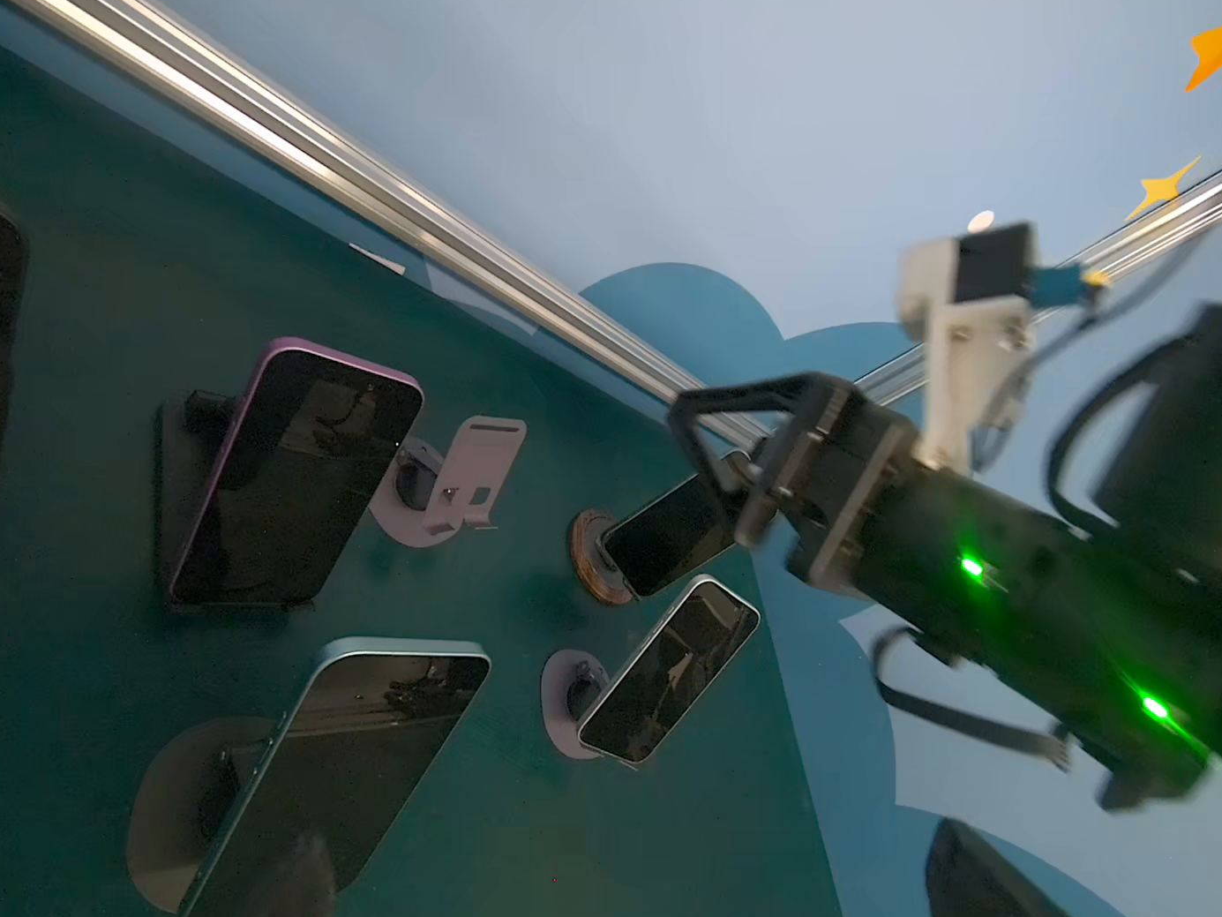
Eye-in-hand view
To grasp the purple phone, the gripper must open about 70 millimeters.
